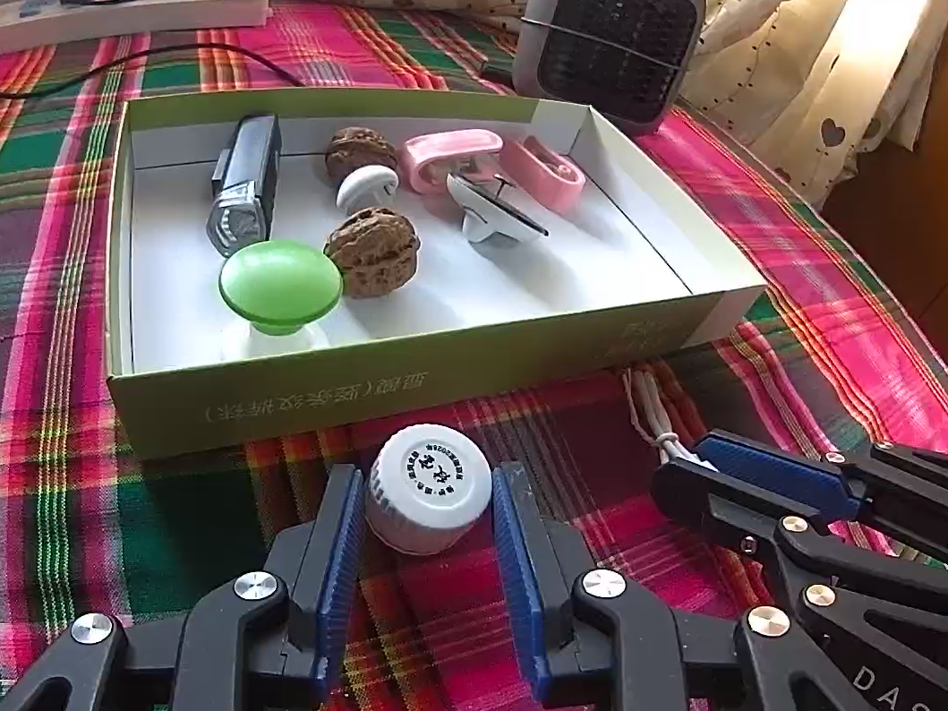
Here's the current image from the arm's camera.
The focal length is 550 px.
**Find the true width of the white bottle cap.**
26 mm

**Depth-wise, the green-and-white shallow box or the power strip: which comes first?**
the green-and-white shallow box

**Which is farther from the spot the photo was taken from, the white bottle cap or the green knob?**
the green knob

